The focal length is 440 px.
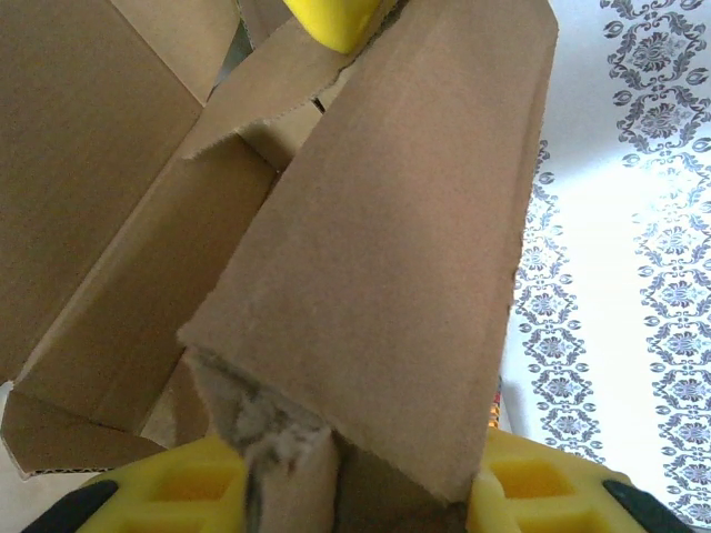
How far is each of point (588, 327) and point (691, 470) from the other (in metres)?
0.22

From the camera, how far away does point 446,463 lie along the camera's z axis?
66mm

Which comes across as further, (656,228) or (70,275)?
(656,228)

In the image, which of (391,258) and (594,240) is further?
(594,240)

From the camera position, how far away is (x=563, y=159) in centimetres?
44.5

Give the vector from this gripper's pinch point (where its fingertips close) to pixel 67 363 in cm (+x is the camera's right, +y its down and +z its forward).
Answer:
(-10.0, -0.3, 5.6)

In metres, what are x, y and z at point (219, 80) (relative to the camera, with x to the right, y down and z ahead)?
(-0.069, -0.096, 0.219)

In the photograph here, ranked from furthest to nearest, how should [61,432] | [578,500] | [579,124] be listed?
1. [579,124]
2. [61,432]
3. [578,500]

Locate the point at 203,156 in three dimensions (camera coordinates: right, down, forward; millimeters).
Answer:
(-72, -55, 206)

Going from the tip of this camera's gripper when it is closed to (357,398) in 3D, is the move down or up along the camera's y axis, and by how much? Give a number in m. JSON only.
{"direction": "up", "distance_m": 0.018}

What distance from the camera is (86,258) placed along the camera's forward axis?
15.9 centimetres

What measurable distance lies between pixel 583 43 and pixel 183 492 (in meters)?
0.47

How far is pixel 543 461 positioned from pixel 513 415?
591mm

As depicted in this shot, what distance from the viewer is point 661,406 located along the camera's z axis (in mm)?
504

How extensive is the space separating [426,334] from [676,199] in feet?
1.51

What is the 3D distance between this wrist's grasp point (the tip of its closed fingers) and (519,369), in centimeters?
52.9

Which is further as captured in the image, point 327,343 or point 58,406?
point 58,406

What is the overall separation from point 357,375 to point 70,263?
138 mm

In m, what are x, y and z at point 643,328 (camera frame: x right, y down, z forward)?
(0.318, 0.063, 0.477)

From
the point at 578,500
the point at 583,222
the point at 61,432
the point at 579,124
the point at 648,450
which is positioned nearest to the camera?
the point at 578,500

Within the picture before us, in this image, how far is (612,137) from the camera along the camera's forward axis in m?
0.42

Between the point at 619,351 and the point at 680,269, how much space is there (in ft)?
0.38

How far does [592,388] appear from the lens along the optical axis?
53.3cm

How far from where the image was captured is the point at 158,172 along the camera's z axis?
187mm

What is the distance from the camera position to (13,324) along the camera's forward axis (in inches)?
5.42

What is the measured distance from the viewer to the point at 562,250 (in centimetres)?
48.2

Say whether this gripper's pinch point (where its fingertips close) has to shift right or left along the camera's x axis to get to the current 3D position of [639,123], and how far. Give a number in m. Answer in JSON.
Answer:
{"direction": "right", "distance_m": 0.264}
